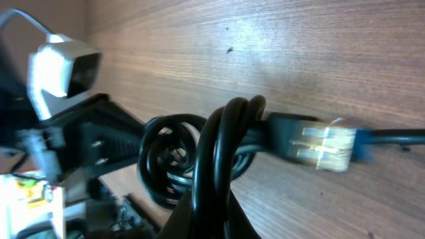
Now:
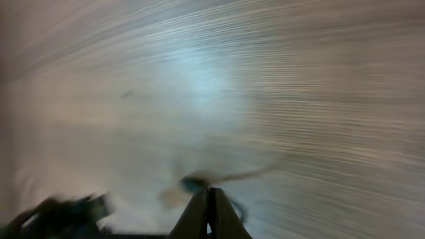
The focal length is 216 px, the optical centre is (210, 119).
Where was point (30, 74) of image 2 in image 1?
[117, 27]
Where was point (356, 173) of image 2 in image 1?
out of view
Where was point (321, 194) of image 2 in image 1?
out of view
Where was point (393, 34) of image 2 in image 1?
out of view
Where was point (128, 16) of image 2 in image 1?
out of view
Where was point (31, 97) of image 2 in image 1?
[115, 50]
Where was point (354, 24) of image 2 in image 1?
out of view
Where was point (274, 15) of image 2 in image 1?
out of view
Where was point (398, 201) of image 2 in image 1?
out of view
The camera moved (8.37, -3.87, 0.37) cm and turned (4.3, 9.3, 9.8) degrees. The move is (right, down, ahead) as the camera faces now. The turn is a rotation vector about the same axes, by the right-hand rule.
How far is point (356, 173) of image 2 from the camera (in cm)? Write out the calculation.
In image 1: out of view, so can't triangulate
Depth ~ 18.2 cm
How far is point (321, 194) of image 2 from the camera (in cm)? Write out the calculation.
In image 1: out of view, so can't triangulate
Depth ~ 20.0 cm
